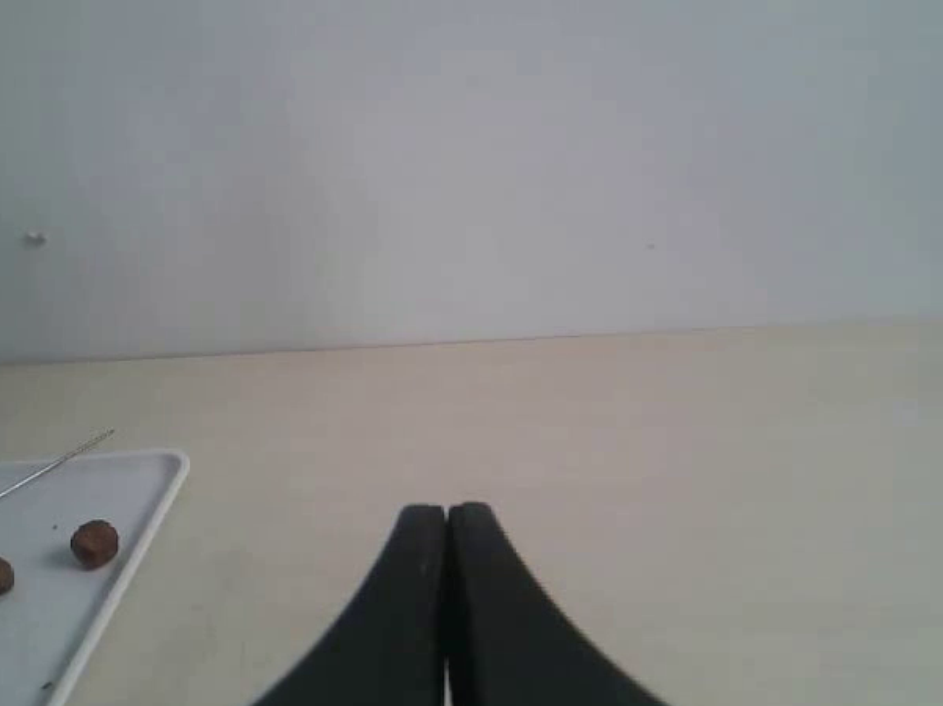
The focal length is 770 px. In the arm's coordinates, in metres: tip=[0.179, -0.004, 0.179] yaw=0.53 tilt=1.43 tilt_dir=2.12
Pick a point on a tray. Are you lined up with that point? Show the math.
Tray: pixel (13, 651)
Where the gripper would land if lowered straight down: below the image
Offset right in the image ≈ -0.237 m
Offset up in the image ≈ 0.184 m
Image right, in the arm's axes = (cos(yaw), sin(yaw)) = (cos(0.53), sin(0.53)) = (0.863, 0.506)
Image up, in the arm's axes = (-sin(yaw), cos(yaw)) = (-0.506, 0.863)
Move = offset right * image right + offset up * image up = -0.237 * (0.863, 0.506) + 0.184 * (-0.506, 0.863) = (-0.298, 0.039) m
New position = tip + move = (0.179, -0.004) + (-0.298, 0.039) = (-0.119, 0.035) m
Distance to move = sqrt((-0.298)^2 + 0.039^2) = 0.301 m
Lined up (within 0.02 m)? 0.301 >= 0.02, so no
